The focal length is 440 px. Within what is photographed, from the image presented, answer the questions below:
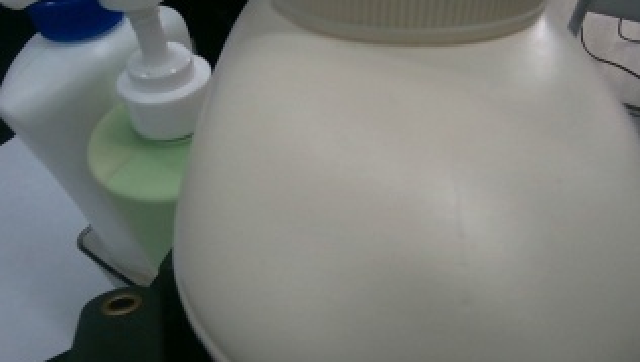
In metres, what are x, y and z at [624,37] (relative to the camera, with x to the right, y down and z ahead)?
(1.214, -0.573, 1.724)

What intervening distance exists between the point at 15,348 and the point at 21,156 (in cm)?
22.3

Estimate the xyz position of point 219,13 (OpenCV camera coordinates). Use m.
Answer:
(-0.314, -0.529, 1.407)

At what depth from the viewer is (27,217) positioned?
0.404 metres

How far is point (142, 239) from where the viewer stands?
18.8 centimetres

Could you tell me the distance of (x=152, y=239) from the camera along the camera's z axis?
18.5cm

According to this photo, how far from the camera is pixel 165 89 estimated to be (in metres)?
0.161

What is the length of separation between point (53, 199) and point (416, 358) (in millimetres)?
448

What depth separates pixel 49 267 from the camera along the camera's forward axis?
365 mm

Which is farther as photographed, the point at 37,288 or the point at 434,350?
the point at 37,288

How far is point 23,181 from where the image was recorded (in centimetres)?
43.7

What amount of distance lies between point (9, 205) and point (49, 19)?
0.988 ft

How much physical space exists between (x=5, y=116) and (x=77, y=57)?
40 millimetres

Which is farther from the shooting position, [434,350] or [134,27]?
[134,27]

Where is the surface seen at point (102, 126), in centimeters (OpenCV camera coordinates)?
(-9.0, -2.3, 18.5)

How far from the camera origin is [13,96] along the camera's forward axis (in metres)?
0.190

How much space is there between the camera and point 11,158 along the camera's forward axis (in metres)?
0.459

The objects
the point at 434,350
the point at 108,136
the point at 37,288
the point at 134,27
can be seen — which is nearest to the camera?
the point at 434,350

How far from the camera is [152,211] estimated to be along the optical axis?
0.166m

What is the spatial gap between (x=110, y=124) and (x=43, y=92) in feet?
0.110

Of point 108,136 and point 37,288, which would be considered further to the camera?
point 37,288

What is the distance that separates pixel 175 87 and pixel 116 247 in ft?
0.473

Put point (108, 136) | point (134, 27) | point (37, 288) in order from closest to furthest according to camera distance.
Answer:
1. point (134, 27)
2. point (108, 136)
3. point (37, 288)
